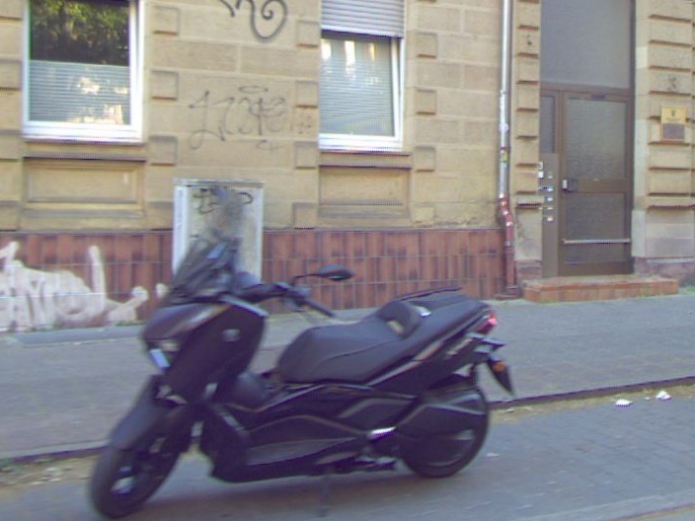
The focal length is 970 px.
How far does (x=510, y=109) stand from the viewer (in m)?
10.6

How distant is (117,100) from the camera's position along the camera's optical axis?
9163 mm

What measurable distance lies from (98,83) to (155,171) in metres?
0.99

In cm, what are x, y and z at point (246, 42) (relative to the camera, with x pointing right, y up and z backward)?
(-98, 205, -935)

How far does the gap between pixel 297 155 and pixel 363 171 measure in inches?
33.6

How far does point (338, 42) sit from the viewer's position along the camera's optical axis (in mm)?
10266

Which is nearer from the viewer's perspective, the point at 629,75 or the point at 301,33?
the point at 301,33

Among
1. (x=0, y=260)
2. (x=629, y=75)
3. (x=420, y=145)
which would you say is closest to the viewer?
(x=0, y=260)

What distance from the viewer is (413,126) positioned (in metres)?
10.3

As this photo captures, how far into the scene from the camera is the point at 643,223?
38.2 ft

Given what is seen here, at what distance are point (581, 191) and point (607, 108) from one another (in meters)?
1.15

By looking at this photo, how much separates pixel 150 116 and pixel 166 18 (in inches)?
35.4

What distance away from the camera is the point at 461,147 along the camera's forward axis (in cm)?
1054

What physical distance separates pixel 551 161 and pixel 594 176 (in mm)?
626

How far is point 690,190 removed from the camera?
38.7 ft

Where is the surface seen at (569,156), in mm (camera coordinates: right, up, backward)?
(2624, 1189, -11356)

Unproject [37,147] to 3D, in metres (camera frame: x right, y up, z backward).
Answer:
(-2.70, 0.96, -8.51)

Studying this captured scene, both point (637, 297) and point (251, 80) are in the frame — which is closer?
point (251, 80)

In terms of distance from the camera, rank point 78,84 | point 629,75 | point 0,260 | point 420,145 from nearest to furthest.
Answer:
point 0,260, point 78,84, point 420,145, point 629,75

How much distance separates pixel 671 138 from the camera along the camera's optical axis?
11754 mm

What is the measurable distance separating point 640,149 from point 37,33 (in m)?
8.11

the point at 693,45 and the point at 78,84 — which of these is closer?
the point at 78,84

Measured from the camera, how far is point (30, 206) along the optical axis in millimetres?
8609
